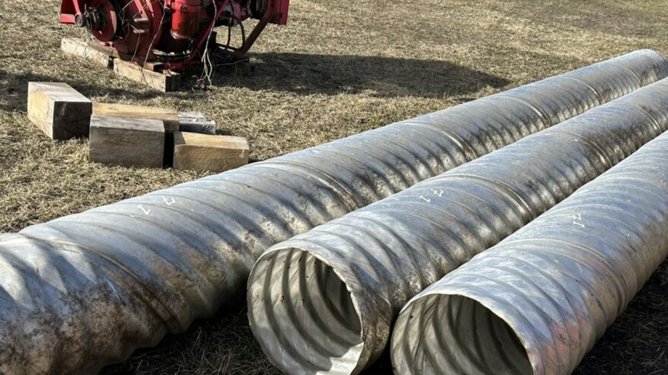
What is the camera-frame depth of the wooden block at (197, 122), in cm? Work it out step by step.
Opposite edges: (178, 120), (215, 124)
Real size across the line of sight ~ 26.6 cm
Apparent size = sqrt((215 - 178)**2 + (124 - 120)**2) = 37 px
Focal length ~ 720 px
Distance from the camera = focal length * real size / apparent size = 720 * 26.6 / 37 = 517.6 cm
